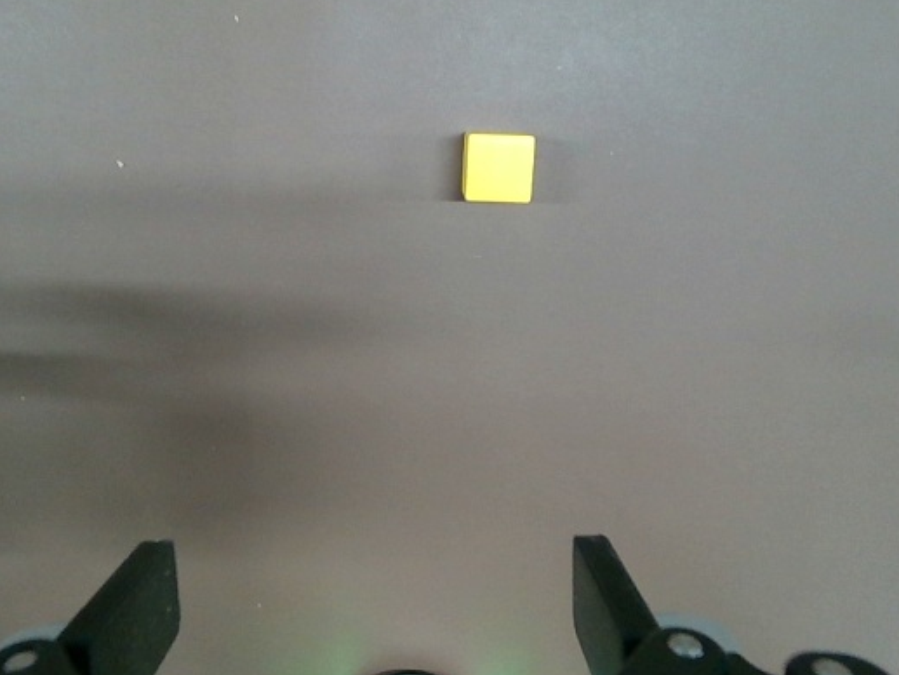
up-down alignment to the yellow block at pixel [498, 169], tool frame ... Up: 12.1 cm
